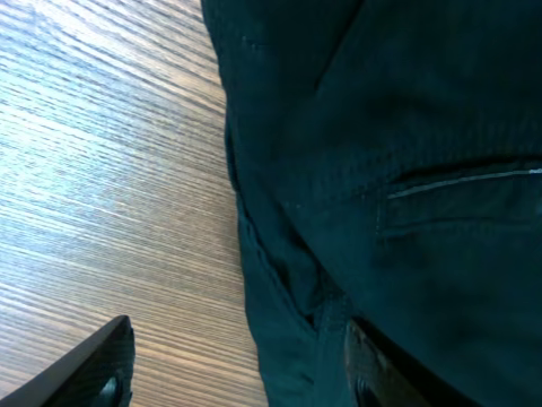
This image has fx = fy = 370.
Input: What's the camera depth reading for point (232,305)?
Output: 17.8 cm
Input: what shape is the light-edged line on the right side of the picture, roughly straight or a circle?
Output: roughly straight
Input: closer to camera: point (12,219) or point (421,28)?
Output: point (421,28)
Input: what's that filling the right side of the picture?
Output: it's a piece of dark teal fabric, likely some clothing, with seams and a slit that looks like a pocket.
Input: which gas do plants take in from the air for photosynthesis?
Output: carbon dioxide
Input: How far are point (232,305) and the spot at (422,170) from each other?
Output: 10.5 cm
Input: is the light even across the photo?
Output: no, there's a bright glare at the left while the right side is quite dark.
